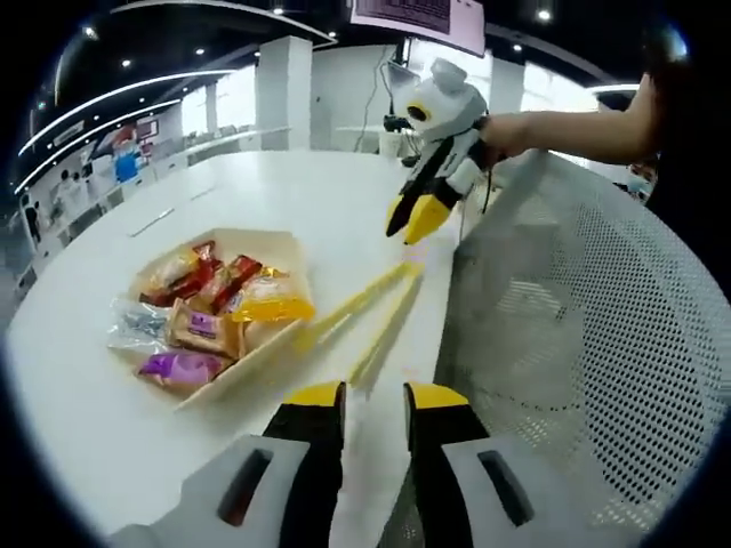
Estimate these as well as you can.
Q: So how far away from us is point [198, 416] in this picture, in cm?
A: 11 cm.
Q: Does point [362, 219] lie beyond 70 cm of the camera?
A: No.
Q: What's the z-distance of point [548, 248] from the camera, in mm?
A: 183 mm.
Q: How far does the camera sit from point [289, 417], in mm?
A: 78 mm.
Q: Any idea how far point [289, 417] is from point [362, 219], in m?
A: 0.30 m.
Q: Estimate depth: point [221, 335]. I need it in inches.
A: 6 in.
